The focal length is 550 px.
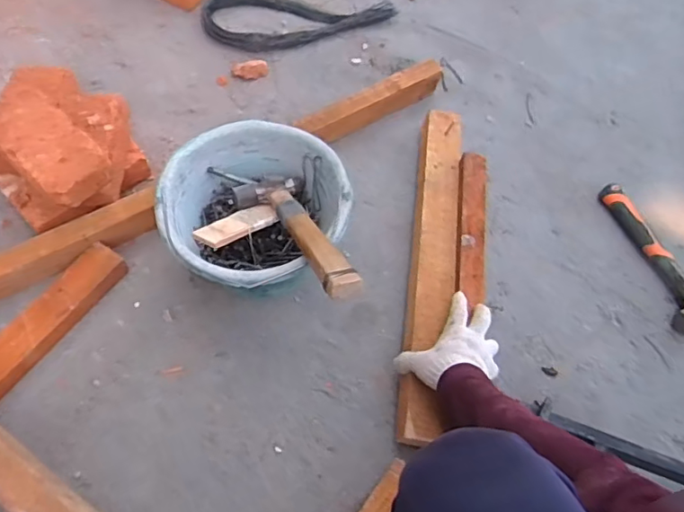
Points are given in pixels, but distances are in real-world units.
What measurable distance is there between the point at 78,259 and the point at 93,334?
0.117 meters

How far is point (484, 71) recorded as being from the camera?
1154 mm

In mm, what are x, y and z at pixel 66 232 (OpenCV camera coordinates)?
(-426, -36, 838)

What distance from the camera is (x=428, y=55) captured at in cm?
118.6

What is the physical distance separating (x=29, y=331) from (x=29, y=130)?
29.5 cm

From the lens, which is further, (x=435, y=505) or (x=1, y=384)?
(x=1, y=384)

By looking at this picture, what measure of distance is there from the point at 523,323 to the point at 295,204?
1.327ft

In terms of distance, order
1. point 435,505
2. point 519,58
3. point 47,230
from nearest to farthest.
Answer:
point 435,505 < point 47,230 < point 519,58

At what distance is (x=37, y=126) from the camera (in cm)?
80.9

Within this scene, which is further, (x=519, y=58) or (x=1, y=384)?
(x=519, y=58)

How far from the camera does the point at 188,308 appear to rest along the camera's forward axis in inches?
33.15

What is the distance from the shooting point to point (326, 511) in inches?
28.36

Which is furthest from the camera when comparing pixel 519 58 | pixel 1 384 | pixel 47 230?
pixel 519 58

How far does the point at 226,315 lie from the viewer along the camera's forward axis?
0.841 meters

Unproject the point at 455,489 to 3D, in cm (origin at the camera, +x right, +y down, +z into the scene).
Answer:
(6.8, 14.2, 33.0)

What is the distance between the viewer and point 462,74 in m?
1.140

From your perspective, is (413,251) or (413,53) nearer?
(413,251)

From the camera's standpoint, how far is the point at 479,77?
1.143 metres

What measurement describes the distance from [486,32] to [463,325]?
2.421ft

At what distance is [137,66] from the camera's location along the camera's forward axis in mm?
1090

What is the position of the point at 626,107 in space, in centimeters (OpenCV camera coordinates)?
(56.0, -29.2, 110.8)

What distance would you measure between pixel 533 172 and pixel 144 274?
707 mm

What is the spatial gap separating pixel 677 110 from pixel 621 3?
1.032ft
